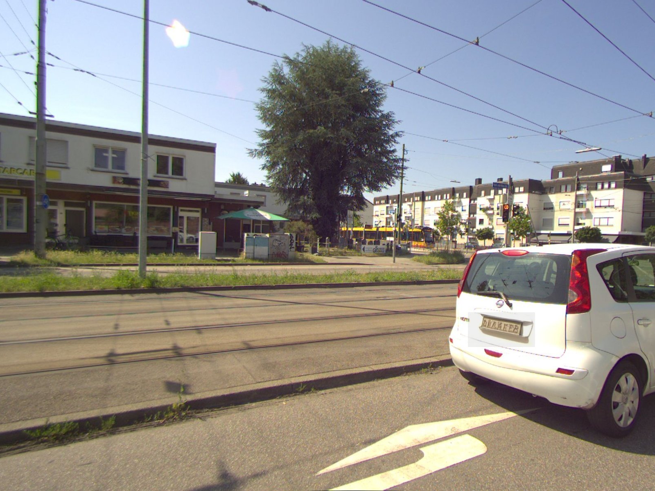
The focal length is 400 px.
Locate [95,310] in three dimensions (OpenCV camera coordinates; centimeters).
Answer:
(-413, 111, 751)

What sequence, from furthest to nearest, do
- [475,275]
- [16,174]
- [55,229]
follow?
[55,229], [16,174], [475,275]

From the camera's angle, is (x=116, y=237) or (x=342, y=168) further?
(x=342, y=168)

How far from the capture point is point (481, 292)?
373 centimetres

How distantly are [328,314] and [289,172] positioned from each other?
2992 cm

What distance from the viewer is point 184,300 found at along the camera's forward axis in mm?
8649

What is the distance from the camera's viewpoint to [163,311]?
745 cm

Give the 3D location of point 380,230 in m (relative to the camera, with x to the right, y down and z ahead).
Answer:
(9.44, -2.59, 70.77)

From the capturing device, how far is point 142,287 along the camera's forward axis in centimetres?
970

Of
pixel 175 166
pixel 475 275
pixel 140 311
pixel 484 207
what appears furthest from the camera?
pixel 484 207

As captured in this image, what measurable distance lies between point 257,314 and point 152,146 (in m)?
21.7

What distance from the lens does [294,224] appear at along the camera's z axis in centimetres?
3074

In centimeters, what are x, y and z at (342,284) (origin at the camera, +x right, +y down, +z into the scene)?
(46, 112, 1210)

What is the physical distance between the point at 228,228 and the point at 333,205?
11.0 meters

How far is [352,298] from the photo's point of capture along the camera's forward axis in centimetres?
947

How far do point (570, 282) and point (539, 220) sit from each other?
76.9m

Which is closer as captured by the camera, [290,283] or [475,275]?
[475,275]

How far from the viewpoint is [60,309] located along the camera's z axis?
7500mm

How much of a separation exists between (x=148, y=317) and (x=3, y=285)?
13.6 feet

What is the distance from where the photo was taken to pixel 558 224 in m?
66.8

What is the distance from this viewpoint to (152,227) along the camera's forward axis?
27.8 metres

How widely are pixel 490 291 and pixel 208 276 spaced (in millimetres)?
8760

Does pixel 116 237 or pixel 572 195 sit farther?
pixel 572 195
